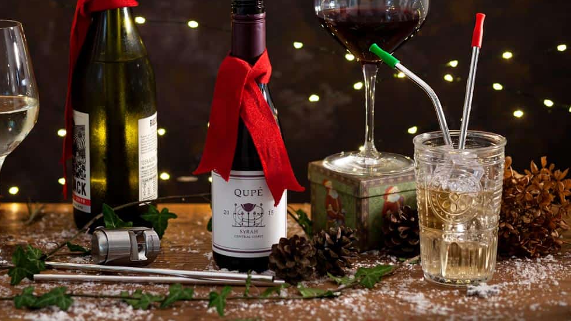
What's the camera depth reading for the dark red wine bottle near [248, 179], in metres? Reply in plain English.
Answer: In this image, the depth of the dark red wine bottle near [248, 179] is roughly 1.27 m.
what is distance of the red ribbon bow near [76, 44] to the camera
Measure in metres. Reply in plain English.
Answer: From the lens, the red ribbon bow near [76, 44] is about 1.42 m away.
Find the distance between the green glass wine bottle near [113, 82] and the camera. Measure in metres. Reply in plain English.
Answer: The depth of the green glass wine bottle near [113, 82] is 1.42 m.
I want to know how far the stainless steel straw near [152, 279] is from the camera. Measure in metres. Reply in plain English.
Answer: The stainless steel straw near [152, 279] sits 1.27 m from the camera.
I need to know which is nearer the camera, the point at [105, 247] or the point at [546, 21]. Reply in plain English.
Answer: Of the two, the point at [105, 247] and the point at [546, 21], the one nearest the camera is the point at [105, 247].
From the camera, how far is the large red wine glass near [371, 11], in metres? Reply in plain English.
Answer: The large red wine glass near [371, 11] sits 1.31 m from the camera.
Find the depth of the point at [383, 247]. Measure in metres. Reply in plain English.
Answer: From the viewpoint of this photo, the point at [383, 247] is 1.35 m away.
